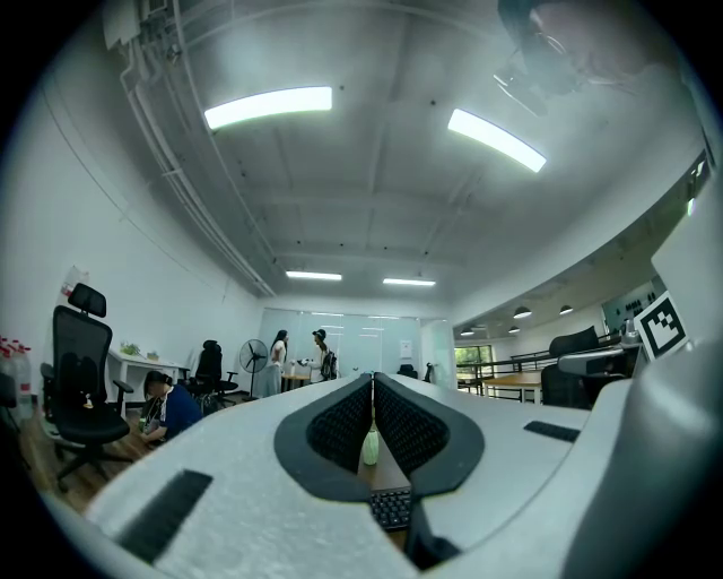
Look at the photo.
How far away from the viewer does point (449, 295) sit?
I'd say 492 centimeters.

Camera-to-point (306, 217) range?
The depth is 316 centimeters.

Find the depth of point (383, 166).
That's 224 centimeters.

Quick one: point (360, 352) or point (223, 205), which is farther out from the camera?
That would be point (360, 352).

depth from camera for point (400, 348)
The depth is 412 centimeters.

